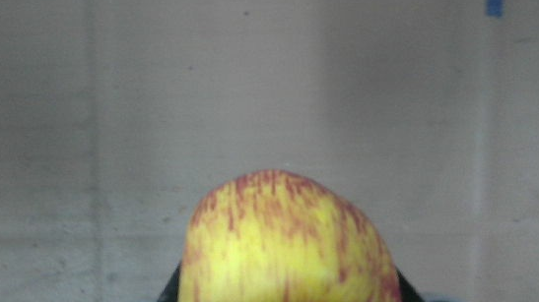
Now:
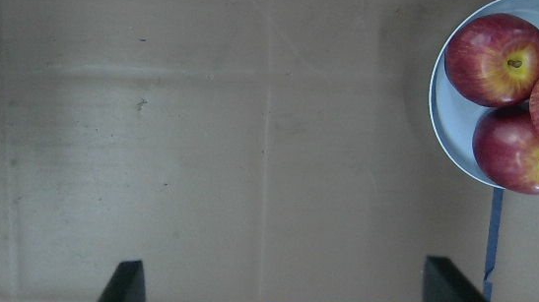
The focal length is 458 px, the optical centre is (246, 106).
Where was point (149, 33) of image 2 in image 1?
[313, 167]
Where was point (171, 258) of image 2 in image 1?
out of view
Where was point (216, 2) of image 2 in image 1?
[412, 116]
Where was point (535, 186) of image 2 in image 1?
out of view
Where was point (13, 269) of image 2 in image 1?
out of view
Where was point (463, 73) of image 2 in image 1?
out of view
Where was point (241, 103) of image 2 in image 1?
[451, 261]
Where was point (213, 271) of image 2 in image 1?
out of view
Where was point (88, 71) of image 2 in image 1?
hidden
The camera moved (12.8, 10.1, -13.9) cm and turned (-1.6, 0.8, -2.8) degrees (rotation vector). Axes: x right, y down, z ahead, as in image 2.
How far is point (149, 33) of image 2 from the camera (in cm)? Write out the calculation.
Match in image 1: (313, 167)
Lens distortion: small
With the camera's turn undone = (313, 167) rotated by (1.6, -0.8, 2.8) degrees = (304, 157)
Disparity in x = 304 - 149 = 155 px
Pixels from centre = 304 - 246 = 58 px
Depth = (focal length * move right - pixels from centre * move ahead) / disparity = (458 * 12.8 - 58 * (-13.9)) / 155 = (5862.4 - (-806.2)) / 155 = 6668.6 / 155 = 43.0 cm
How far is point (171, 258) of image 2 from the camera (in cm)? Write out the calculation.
Match in image 1: out of view, so can't triangulate
Depth by eye ~ 45.7 cm
